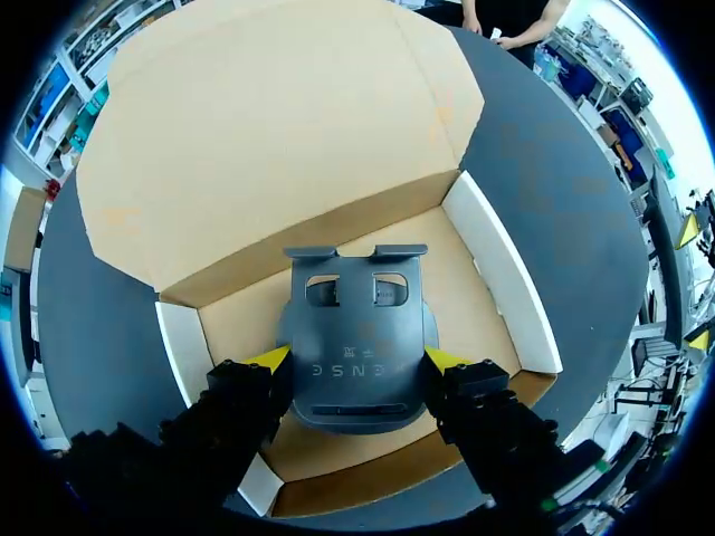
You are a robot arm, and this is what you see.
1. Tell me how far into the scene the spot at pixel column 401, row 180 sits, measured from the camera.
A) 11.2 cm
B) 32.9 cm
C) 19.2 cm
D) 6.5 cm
A
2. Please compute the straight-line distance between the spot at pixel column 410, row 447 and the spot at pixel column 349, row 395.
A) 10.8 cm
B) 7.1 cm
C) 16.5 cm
B
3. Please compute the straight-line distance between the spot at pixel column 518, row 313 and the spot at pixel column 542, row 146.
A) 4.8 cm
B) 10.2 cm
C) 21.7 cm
C
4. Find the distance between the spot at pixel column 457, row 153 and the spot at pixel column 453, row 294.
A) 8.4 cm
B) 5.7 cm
A
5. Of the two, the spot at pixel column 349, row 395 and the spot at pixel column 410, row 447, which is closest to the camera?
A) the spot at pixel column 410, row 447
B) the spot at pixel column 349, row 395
B
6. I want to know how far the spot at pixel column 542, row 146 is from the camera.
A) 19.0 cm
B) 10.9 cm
A
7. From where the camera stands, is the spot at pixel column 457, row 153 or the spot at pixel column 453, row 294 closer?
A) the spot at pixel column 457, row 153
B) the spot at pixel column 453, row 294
A
